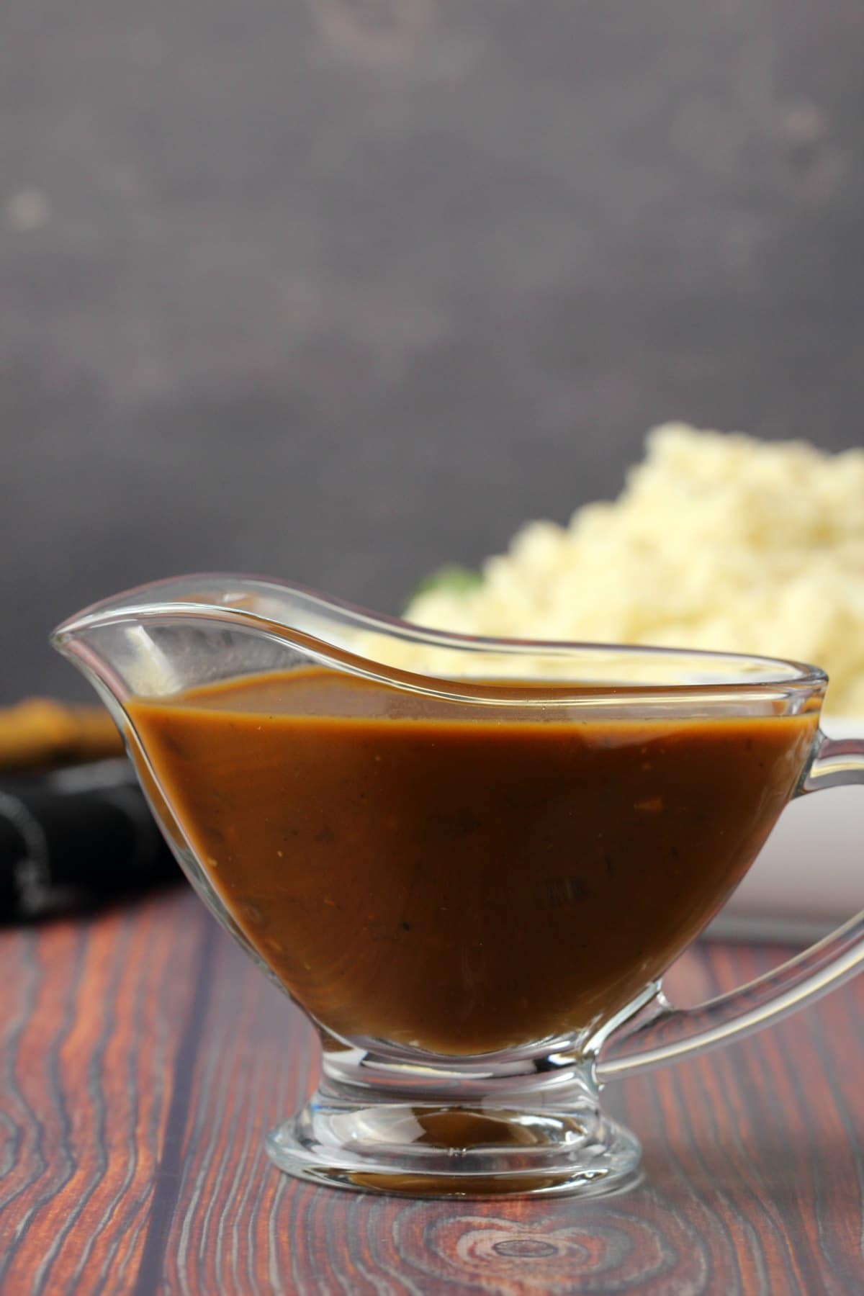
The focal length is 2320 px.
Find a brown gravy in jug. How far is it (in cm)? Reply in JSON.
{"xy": [465, 845], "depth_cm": 41.6}
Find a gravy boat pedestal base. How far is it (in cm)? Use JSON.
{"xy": [456, 1132], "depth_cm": 42.0}
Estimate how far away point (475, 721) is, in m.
0.41
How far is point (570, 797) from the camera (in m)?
0.42
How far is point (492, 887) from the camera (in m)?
0.42
